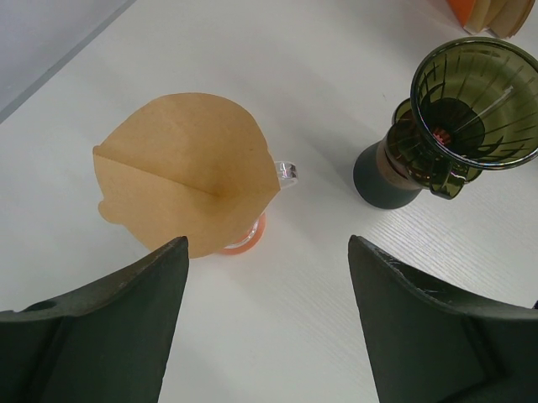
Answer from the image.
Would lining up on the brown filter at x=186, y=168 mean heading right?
no
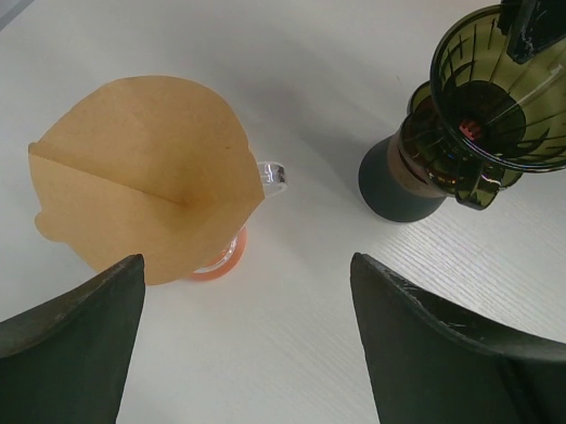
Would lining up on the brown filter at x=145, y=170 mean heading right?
no
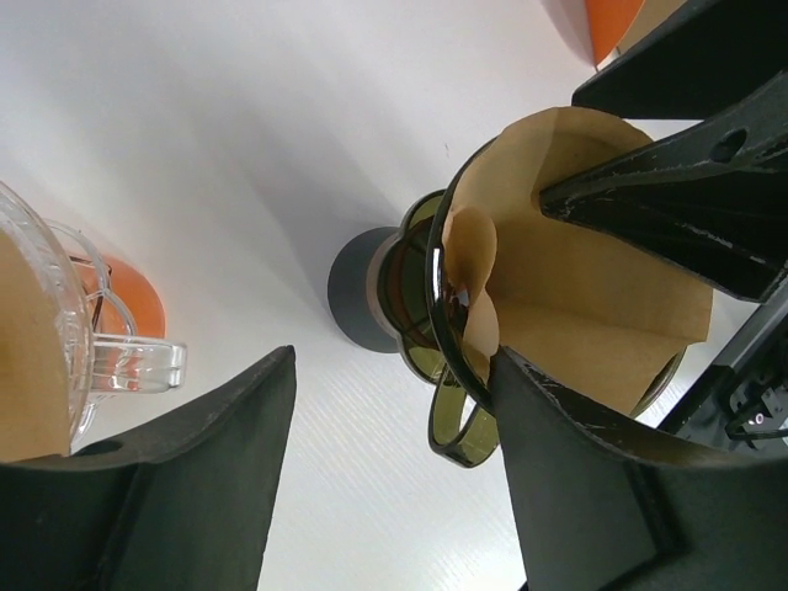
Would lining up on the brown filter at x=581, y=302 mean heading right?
yes
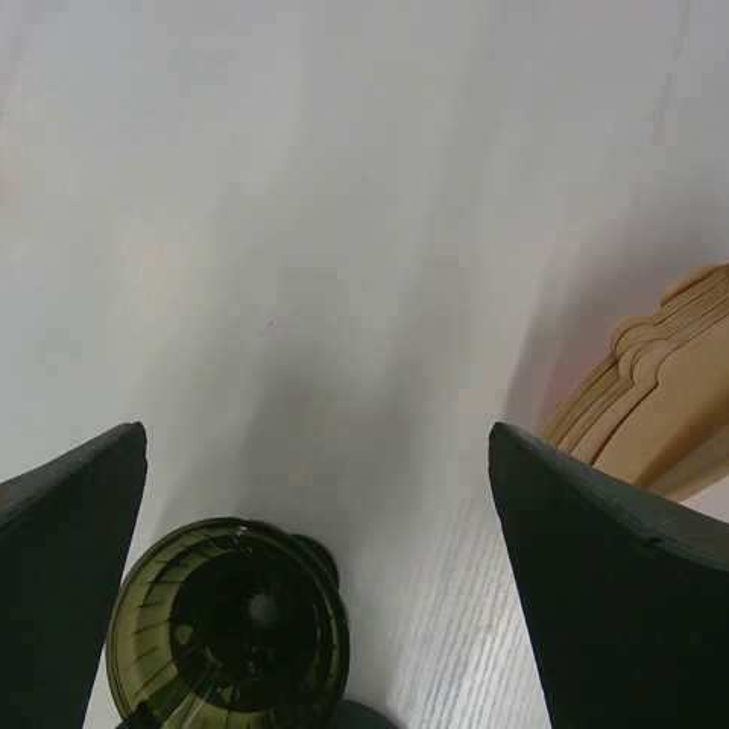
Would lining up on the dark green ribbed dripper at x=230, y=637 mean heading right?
no
